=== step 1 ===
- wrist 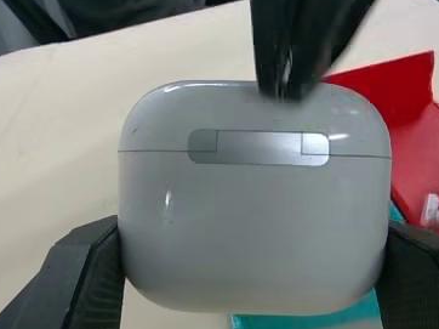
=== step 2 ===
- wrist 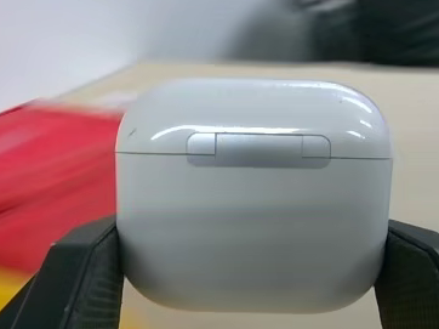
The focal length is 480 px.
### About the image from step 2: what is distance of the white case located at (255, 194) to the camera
Estimated at 8.6 cm.

